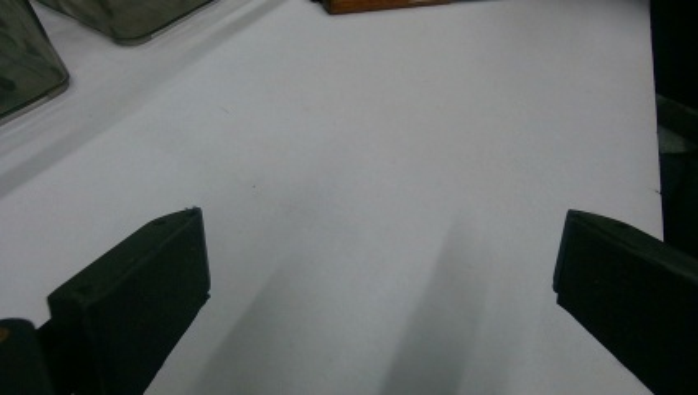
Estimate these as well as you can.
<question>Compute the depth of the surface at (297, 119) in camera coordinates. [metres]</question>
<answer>about 0.169 metres</answer>
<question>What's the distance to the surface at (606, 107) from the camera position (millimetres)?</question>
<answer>about 214 millimetres</answer>
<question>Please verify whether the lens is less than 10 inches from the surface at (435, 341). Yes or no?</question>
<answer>yes</answer>
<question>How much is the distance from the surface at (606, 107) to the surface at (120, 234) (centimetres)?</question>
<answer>about 26.1 centimetres</answer>
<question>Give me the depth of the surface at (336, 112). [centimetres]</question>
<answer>about 17.6 centimetres</answer>
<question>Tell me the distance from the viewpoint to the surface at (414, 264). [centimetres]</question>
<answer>about 13.5 centimetres</answer>
